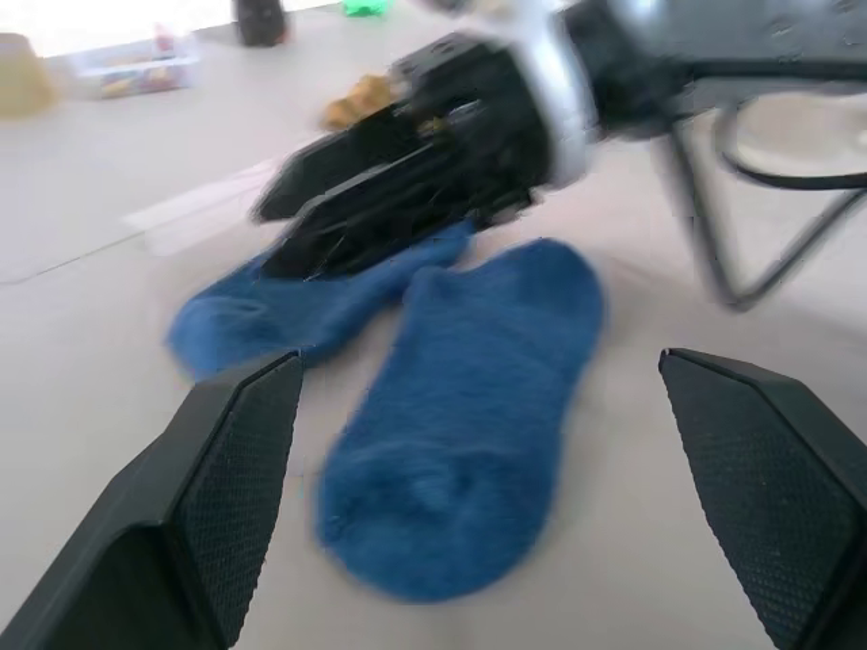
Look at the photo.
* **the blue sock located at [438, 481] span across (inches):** 2.8
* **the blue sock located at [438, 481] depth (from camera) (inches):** 6.5
